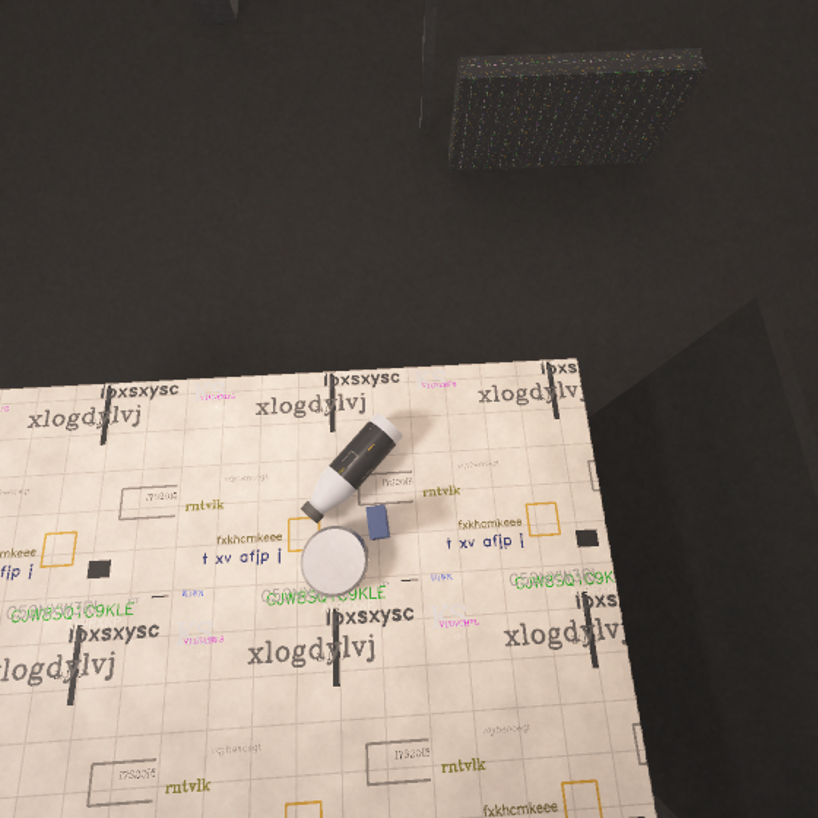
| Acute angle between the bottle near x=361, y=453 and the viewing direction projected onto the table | 38° |
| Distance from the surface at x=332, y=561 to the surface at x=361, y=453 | 138 millimetres |
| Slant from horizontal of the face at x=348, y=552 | 0° |
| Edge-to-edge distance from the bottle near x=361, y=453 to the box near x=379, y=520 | 29 millimetres |
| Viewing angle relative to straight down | 17° |
